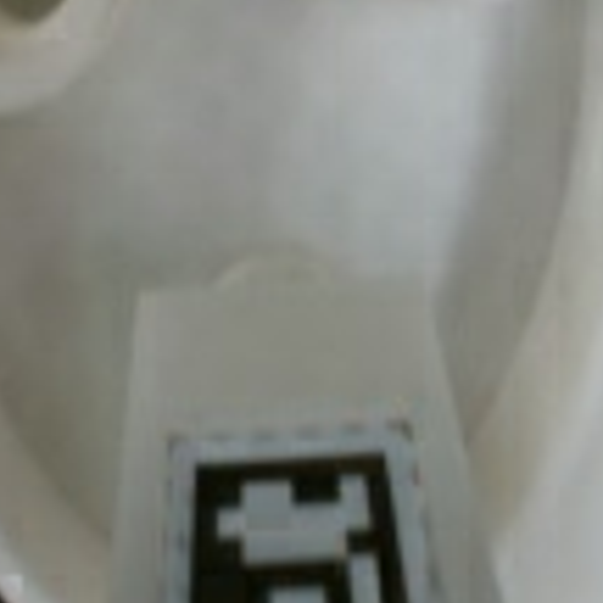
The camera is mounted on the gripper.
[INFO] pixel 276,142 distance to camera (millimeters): 134
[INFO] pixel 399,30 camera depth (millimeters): 132
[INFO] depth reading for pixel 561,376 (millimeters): 124
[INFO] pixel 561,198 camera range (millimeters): 131
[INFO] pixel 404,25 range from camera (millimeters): 132
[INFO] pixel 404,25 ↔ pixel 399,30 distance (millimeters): 1
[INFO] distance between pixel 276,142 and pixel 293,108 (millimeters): 4
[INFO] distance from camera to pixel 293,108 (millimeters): 133
